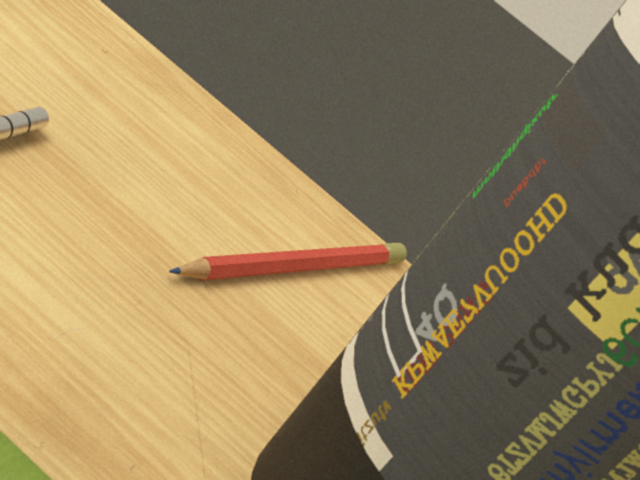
In the real scene, pixel [487, 38] and pixel [511, 198] are separated by one hundred sixty-one inches, point to point.
In the real scene, pixel [608, 342] and the pencil at [290, 261] are separated by six inches, point to point.
In the real scene, pixel [375, 216] and pixel [618, 234] are separated by ninety-one inches, point to point.
